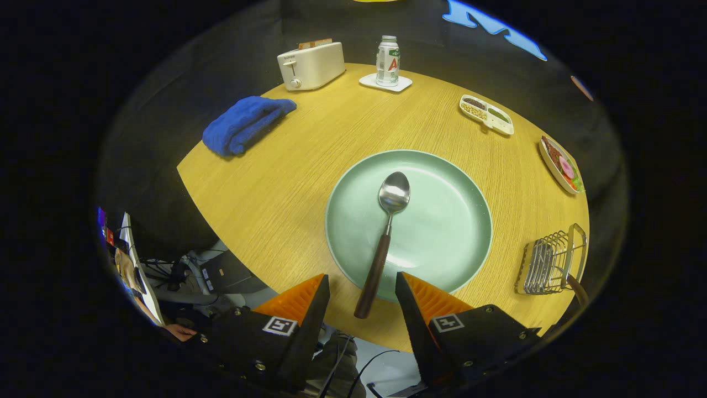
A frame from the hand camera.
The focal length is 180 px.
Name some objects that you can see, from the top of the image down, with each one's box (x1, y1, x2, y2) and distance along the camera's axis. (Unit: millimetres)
1. white divided tray: [359, 73, 412, 92], 413 mm
2. blue cloth: [203, 96, 297, 156], 267 mm
3. light green plate: [325, 150, 492, 302], 203 mm
4. spoon with wooden handle: [354, 171, 410, 319], 224 mm

